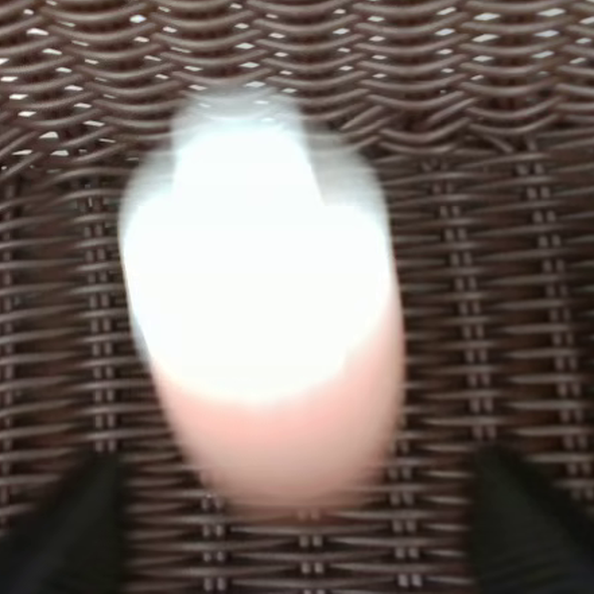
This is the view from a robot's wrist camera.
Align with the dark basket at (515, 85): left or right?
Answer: right
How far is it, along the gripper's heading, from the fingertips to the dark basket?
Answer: 3.6 inches
